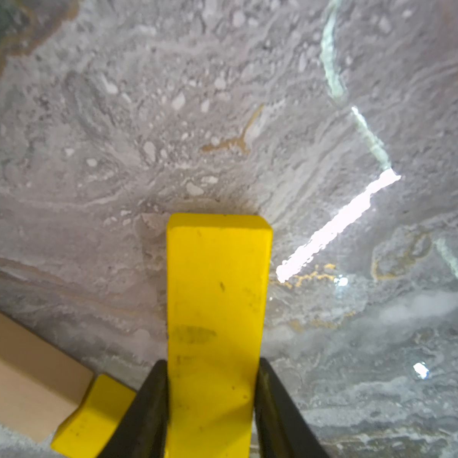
how far to strafe and how far to raise or lower to aim at the yellow block seen at (218,247)
Reply in plain English.
Needs 0.1 inches right and 2.0 inches up to point at the yellow block seen at (218,247).
